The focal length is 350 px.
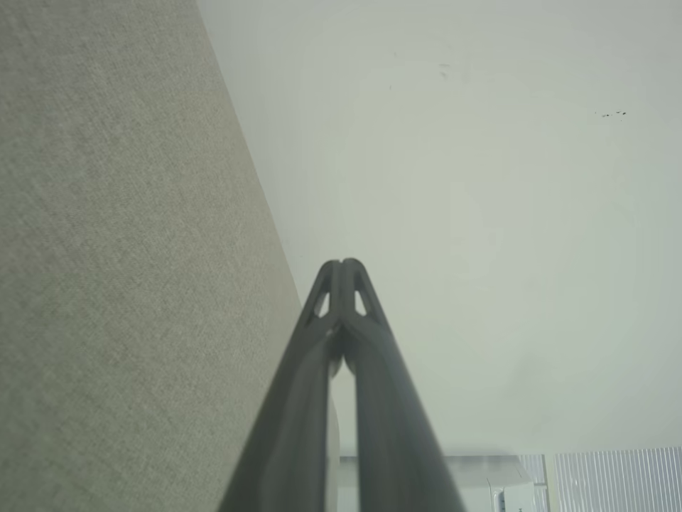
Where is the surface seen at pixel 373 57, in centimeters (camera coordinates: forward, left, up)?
(48.8, -4.6, 28.6)

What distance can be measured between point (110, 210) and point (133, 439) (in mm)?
119

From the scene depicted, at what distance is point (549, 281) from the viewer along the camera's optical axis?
0.727 m

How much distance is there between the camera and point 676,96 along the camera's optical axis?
0.489 m

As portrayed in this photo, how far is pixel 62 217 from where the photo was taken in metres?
0.155

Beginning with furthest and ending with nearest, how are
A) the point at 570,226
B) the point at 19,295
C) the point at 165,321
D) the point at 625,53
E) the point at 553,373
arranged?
the point at 553,373, the point at 570,226, the point at 625,53, the point at 165,321, the point at 19,295

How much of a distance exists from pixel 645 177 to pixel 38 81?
79.4 centimetres

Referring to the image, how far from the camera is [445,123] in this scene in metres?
0.538

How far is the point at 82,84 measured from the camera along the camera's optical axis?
0.559 ft

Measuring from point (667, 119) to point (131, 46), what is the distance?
2.376 feet

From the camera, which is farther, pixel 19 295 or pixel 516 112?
pixel 516 112

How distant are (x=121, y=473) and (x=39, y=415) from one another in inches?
2.28

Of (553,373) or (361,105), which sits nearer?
(361,105)

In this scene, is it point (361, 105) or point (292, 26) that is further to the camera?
point (361, 105)

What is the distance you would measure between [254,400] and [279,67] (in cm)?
44.6

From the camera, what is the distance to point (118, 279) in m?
0.184

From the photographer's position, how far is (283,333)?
1.342 ft

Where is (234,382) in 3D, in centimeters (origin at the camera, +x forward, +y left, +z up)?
(28.8, 8.5, -10.1)

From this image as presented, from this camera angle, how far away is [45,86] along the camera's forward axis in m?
0.151

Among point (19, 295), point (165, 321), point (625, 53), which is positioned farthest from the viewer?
point (625, 53)

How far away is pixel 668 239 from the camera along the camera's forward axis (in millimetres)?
650

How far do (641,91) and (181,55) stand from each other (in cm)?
63.1

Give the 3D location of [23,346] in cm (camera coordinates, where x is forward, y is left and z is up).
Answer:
(13.5, 12.1, -3.5)
